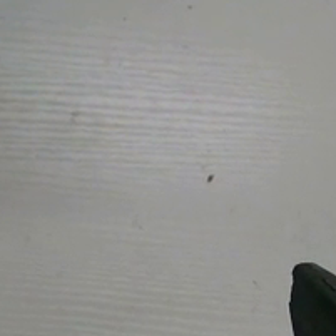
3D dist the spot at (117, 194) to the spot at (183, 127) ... 4.7 cm
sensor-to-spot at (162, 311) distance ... 32.1 cm
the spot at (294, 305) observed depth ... 14.5 cm
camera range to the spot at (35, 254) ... 30.9 cm
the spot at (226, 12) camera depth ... 34.7 cm
